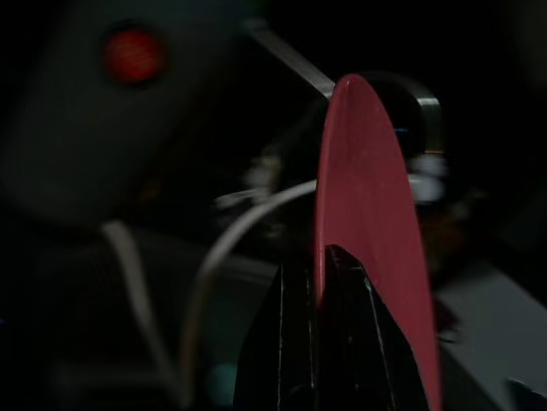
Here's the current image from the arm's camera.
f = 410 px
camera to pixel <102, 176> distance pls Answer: ~34.0 cm.
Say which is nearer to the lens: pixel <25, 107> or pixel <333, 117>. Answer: Pixel <333, 117>.
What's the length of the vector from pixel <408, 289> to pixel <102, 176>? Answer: ~25.5 cm.
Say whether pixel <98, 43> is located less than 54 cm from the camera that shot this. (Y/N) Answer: Y.
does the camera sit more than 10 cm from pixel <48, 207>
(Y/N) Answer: Y.
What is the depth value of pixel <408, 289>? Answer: ~23.2 cm.
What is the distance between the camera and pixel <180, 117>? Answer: ~34.3 cm.
